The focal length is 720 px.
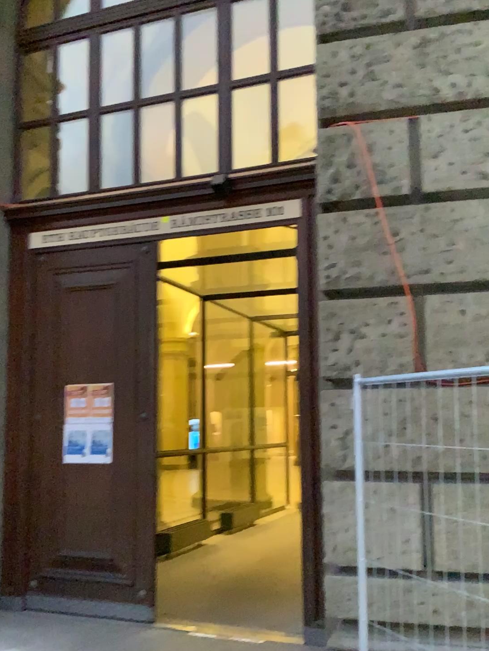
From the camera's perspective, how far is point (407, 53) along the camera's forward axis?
4.18 metres

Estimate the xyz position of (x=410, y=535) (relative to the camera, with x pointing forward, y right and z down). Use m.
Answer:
(3.69, 0.85, 1.08)

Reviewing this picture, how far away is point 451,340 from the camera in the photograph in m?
3.91

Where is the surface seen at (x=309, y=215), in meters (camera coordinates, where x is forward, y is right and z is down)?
(4.13, 0.37, -0.63)

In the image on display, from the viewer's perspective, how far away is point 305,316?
407 centimetres

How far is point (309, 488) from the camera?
396cm

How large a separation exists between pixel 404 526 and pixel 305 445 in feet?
2.19

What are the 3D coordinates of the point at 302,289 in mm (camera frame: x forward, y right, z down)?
(4102, 328, -203)

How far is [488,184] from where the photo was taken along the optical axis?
13.0 feet

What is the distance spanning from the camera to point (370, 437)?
3.77 metres

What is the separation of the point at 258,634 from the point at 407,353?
2.16 m

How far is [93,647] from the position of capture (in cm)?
447

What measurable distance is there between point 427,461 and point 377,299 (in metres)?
0.96

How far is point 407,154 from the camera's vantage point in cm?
409

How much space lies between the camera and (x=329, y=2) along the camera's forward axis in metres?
4.32
